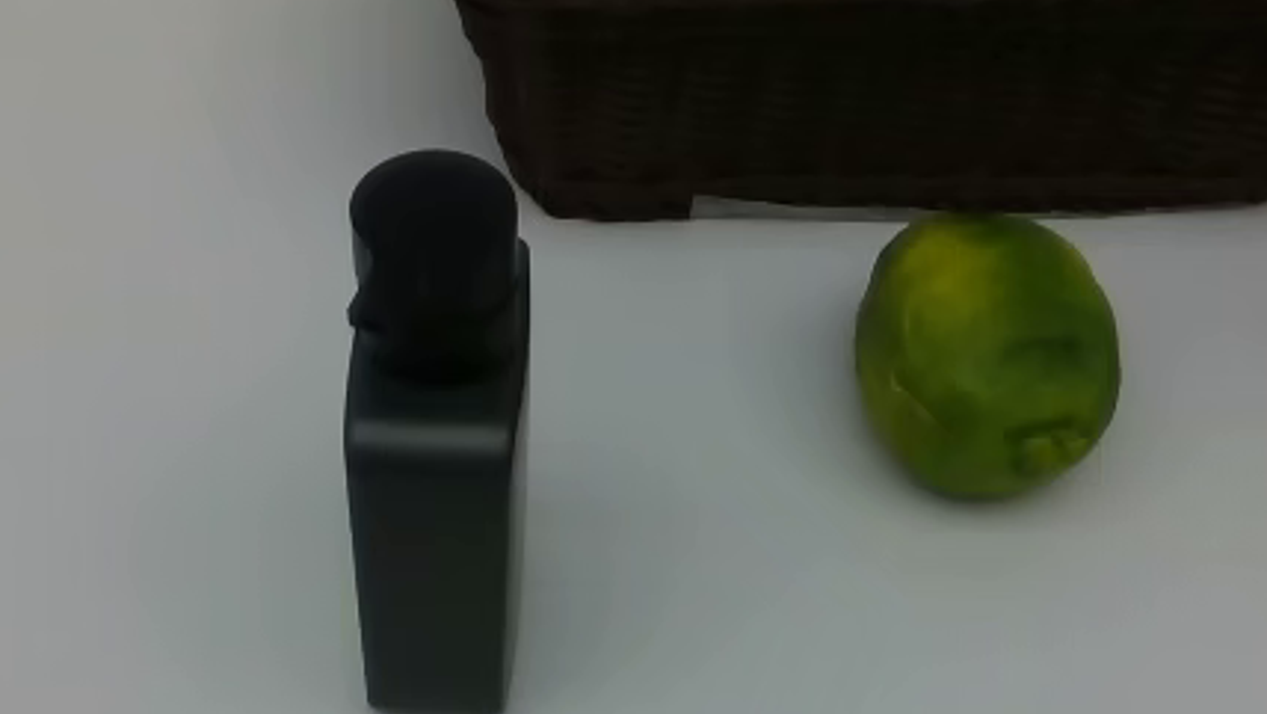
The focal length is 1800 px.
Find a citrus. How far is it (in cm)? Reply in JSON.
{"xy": [987, 354], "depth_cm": 44.5}
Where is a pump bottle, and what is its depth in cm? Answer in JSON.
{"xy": [433, 463], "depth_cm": 34.8}
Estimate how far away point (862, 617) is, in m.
0.459
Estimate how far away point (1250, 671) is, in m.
0.453
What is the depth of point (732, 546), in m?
0.471
